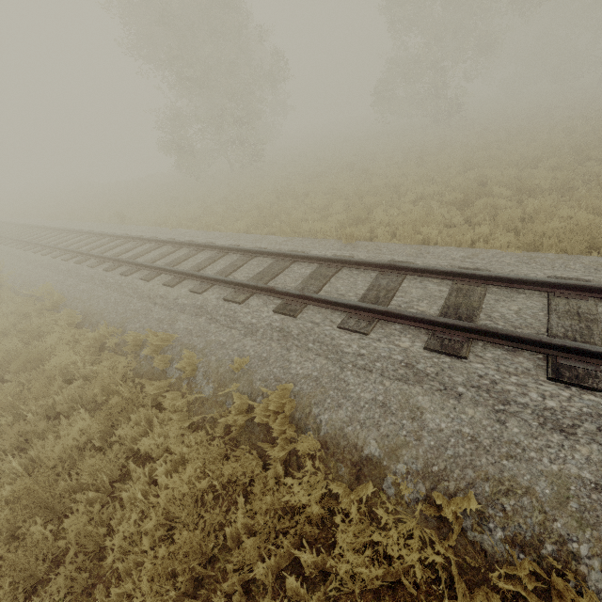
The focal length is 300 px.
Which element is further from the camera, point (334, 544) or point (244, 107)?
point (244, 107)

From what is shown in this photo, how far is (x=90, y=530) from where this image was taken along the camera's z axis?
10.9 feet

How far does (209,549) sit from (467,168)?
612 inches

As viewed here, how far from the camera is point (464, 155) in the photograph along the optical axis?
15109mm

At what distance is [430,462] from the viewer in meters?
3.20

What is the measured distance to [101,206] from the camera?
68.9 ft

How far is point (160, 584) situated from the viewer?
2.87 meters

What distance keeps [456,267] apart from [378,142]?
74.8 ft

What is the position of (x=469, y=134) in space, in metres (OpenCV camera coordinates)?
(11.09, -10.96, 19.77)

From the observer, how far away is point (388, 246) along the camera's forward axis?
7.65 metres

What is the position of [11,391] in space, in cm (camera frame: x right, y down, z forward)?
(-501, 157, 521)

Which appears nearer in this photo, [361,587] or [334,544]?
[361,587]

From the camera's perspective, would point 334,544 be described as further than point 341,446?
No

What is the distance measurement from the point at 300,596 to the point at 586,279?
234 inches

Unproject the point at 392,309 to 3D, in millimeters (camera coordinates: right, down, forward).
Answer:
(1462, 142, 4797)

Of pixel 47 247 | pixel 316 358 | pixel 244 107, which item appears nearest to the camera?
pixel 316 358

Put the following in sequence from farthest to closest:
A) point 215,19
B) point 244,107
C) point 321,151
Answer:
1. point 321,151
2. point 244,107
3. point 215,19

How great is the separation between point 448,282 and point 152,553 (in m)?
5.62

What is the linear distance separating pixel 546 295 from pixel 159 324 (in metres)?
7.11

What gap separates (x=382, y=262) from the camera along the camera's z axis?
618cm

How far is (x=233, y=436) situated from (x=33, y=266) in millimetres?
12408

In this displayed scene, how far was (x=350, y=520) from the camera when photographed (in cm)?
326
